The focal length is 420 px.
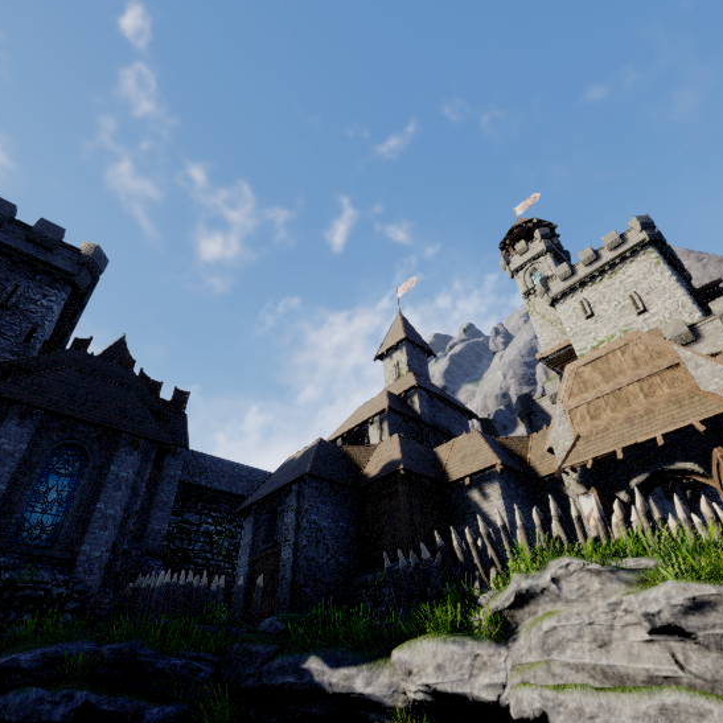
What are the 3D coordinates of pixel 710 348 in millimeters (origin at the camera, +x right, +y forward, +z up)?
(22548, 27327, 840)

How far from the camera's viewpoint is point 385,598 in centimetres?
1625

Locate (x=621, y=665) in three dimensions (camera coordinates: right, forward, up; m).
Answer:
(4.14, 6.79, -4.83)

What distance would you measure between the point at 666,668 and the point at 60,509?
59.5 feet

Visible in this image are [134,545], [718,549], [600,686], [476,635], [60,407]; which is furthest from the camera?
[134,545]

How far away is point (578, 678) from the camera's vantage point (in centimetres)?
710

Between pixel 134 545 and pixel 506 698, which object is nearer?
pixel 506 698

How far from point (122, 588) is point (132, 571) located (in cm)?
575

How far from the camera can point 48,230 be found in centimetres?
2519

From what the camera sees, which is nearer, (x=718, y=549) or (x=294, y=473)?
(x=718, y=549)

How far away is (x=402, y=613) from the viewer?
1223cm

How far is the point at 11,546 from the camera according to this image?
1384 centimetres

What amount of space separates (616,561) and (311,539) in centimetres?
1267

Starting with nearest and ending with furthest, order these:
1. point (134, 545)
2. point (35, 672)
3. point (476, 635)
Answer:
point (476, 635) < point (35, 672) < point (134, 545)

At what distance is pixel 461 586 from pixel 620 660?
5.45 meters

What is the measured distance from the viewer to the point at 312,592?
17.0 metres

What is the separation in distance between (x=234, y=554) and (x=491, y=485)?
2119 cm

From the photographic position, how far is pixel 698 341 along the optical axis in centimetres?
2799

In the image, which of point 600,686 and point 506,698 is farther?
point 506,698

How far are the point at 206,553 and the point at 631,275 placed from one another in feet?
141

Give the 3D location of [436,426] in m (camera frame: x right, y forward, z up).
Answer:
(5.20, 29.16, -4.47)

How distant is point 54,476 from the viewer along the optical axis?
52.3 ft

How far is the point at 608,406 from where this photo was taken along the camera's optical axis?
54.0ft
